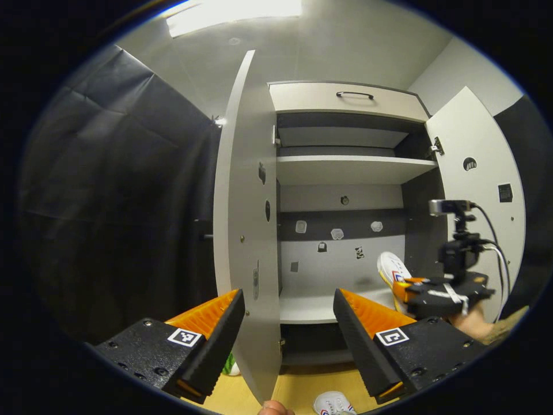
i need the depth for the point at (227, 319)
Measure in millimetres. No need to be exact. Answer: 93
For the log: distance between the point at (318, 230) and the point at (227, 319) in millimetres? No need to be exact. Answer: 559
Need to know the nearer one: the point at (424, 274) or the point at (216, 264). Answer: point at (216, 264)
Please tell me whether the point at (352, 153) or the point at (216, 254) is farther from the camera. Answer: point at (352, 153)
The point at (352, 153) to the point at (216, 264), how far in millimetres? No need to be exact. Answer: 664
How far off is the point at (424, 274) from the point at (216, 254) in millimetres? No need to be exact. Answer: 617
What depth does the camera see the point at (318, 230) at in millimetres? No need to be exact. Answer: 622
